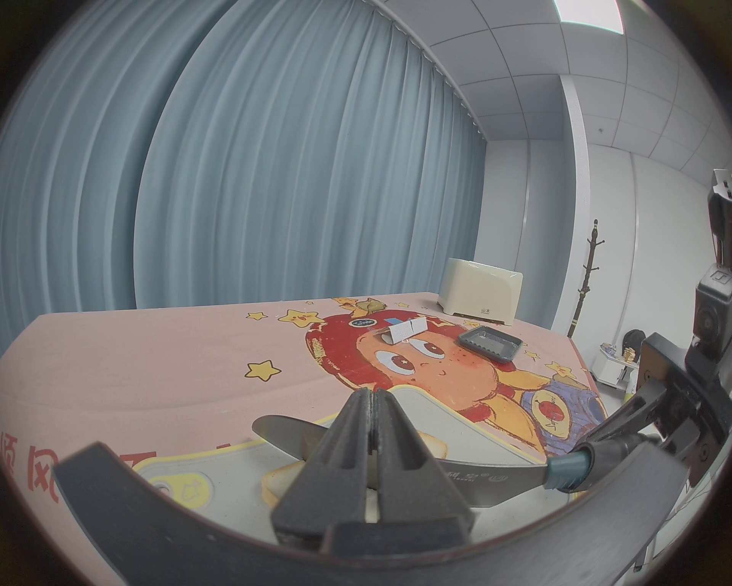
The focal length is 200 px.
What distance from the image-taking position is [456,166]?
1679mm

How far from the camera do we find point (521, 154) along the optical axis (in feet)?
6.091

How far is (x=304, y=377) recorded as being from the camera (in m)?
0.195

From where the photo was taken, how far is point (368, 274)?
4.153ft

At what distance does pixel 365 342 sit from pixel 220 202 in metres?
0.817

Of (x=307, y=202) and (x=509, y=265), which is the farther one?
(x=509, y=265)

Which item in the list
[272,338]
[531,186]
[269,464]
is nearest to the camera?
[269,464]

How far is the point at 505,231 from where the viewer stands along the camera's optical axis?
213.0 centimetres

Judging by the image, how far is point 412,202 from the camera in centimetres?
137.3

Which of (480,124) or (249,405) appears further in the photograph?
(480,124)

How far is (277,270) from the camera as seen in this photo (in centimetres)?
87.9

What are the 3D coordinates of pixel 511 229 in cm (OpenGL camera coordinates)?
(183.5, 78.3, -207.4)

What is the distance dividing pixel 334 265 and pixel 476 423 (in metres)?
1.024

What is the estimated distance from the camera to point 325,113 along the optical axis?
782mm

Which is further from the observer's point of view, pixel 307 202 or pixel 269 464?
pixel 307 202

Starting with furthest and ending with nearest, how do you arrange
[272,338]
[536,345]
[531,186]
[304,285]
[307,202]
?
[531,186] → [304,285] → [307,202] → [536,345] → [272,338]

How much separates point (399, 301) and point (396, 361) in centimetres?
35.7

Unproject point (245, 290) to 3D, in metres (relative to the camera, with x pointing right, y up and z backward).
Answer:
(-0.529, 0.007, -0.797)

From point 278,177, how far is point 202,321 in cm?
75.8

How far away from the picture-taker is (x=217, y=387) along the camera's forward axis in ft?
0.479

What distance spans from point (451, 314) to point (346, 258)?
728 mm

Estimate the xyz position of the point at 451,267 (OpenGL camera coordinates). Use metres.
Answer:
(0.253, 0.072, -0.553)

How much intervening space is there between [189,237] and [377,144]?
1109 millimetres
